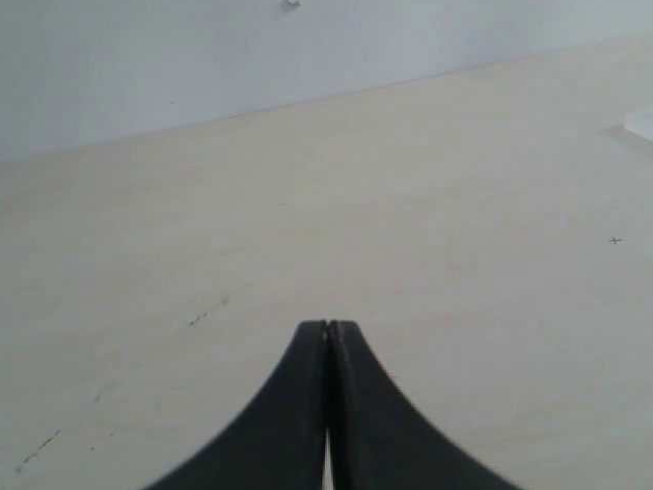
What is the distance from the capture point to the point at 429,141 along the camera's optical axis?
1.821 feet

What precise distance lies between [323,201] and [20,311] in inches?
10.48

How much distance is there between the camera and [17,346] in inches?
14.93

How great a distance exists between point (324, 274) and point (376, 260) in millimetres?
44

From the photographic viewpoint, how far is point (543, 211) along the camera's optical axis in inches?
17.17

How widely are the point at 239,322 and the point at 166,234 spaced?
145 millimetres

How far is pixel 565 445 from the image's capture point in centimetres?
27.7

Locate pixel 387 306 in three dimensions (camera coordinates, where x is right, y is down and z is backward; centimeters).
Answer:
(4.4, 4.4, -36.8)

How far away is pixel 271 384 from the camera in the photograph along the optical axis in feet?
0.289

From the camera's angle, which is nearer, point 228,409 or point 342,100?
point 228,409

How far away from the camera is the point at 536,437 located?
282 mm

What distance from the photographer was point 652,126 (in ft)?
1.732

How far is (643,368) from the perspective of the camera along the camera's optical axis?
0.309 metres

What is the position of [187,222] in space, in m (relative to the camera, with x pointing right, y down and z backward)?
(-0.131, -0.021, -0.482)

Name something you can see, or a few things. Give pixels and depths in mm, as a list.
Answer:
- pale wooden table [307, 205]: 484 mm

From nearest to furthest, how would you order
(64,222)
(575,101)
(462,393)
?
(462,393), (64,222), (575,101)

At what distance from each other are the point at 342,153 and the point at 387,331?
263 millimetres

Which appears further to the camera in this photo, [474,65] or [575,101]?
[474,65]
